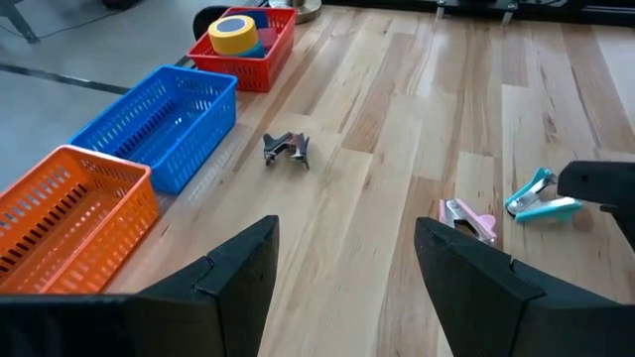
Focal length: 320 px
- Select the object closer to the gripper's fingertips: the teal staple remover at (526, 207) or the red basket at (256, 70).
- The teal staple remover
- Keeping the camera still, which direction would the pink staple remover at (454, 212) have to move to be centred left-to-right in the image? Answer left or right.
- Left
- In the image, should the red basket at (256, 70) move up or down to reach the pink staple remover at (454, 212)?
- Down
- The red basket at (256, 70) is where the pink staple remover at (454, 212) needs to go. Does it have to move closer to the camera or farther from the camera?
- Farther
